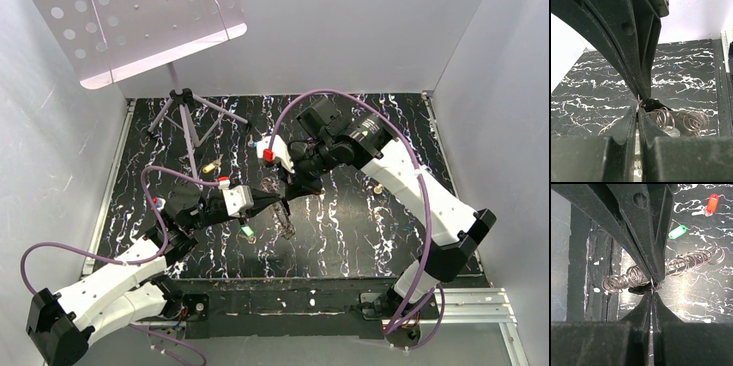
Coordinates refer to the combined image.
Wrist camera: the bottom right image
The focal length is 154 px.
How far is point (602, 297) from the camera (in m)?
0.441
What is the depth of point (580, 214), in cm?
41.7
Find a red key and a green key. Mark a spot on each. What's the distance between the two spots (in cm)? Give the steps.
Red key: at (711, 203), depth ≈ 38.9 cm
Green key: at (677, 232), depth ≈ 40.2 cm
Gap in the image plane ≈ 10.9 cm
Depth gap = 40.2 − 38.9 = 1.3 cm
Straight-line distance = √(gap in the image plane² + depth gap²) = √(10.9² + 1.3²) = 11.0 cm
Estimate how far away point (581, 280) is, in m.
0.435
